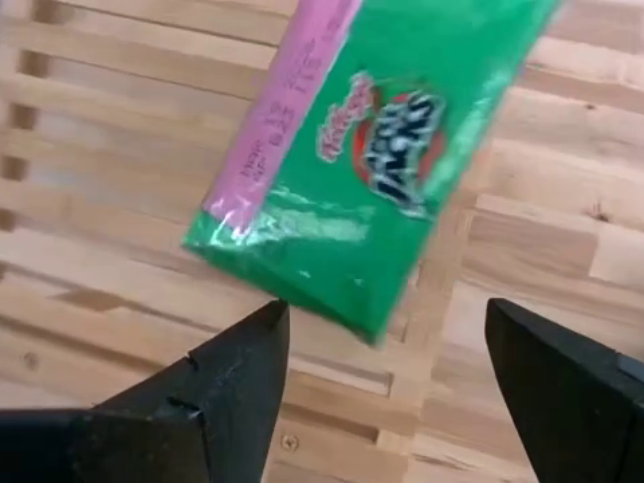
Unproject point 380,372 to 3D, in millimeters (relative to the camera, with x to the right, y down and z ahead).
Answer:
(27, 61, 201)

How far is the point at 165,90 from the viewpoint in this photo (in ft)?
0.718

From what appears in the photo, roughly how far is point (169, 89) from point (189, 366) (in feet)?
0.602

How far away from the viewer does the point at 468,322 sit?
35.3 centimetres

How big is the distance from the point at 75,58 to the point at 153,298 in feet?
0.419

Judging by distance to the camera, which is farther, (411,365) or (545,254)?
(545,254)

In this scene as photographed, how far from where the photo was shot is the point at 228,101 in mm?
213

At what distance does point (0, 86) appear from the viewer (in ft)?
0.770

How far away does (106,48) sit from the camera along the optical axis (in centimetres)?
22.4

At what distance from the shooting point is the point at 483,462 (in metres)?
0.352

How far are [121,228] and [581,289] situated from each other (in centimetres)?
33.1

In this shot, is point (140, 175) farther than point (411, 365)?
Yes

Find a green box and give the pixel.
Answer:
(370, 161)

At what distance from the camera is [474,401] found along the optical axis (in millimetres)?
353

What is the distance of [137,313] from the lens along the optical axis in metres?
0.225

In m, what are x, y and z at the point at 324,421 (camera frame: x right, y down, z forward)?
(0.001, 0.086, 0.207)

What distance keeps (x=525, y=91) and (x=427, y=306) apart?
241mm
